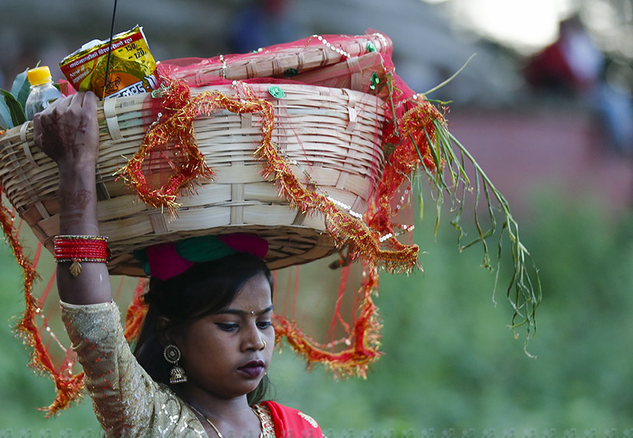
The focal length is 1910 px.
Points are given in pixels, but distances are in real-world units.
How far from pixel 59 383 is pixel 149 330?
346mm

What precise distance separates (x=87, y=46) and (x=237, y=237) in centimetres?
85

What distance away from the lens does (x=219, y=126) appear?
14.7ft

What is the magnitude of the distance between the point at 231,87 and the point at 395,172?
81cm

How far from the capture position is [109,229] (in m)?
4.58

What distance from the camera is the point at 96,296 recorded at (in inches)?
169

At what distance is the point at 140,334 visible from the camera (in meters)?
5.44

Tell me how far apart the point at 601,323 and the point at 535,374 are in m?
1.38

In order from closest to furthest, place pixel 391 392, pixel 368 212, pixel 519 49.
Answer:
pixel 368 212, pixel 391 392, pixel 519 49

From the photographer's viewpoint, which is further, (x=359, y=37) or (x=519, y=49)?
(x=519, y=49)

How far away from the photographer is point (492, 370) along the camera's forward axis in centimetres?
1447

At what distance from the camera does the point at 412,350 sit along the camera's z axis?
1458 cm

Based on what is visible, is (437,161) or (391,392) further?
(391,392)

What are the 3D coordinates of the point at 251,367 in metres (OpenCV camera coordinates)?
(-0.17, 0.39, 4.99)

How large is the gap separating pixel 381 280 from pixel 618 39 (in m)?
18.6

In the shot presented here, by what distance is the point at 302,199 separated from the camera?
450 cm

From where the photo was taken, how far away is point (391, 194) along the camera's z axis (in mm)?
5314

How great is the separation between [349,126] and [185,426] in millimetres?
861

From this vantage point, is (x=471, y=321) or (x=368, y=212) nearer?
(x=368, y=212)

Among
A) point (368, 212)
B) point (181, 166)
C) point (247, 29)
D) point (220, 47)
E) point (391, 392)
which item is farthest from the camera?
point (220, 47)

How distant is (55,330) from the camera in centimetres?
1048

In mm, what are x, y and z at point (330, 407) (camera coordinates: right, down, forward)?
(92, 1216, 12327)

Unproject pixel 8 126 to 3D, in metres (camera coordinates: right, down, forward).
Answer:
(-0.78, -0.24, 4.84)
